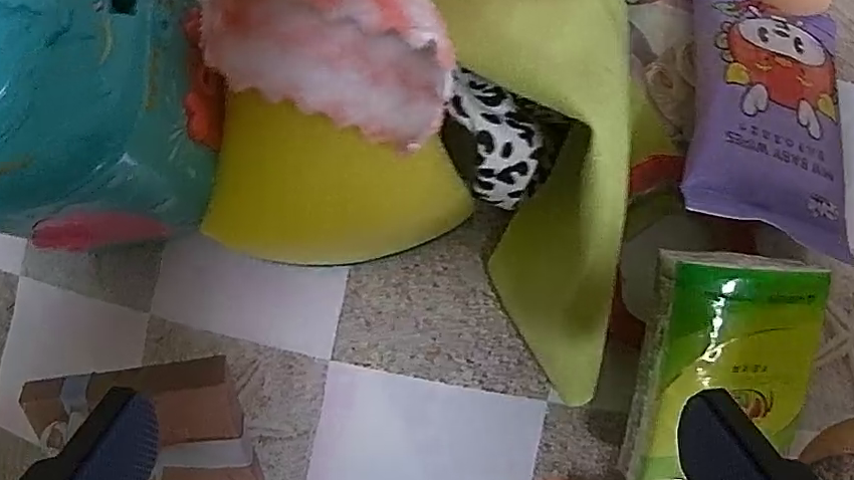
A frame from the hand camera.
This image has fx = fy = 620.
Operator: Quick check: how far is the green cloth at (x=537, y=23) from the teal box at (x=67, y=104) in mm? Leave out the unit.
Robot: 116
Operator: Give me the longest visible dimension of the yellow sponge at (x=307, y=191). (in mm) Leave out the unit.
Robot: 71
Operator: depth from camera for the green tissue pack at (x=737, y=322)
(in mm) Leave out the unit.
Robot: 133
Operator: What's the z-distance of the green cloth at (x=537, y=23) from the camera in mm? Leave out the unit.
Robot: 152
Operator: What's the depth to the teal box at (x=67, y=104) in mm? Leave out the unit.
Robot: 120
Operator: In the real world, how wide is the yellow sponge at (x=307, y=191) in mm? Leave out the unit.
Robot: 39
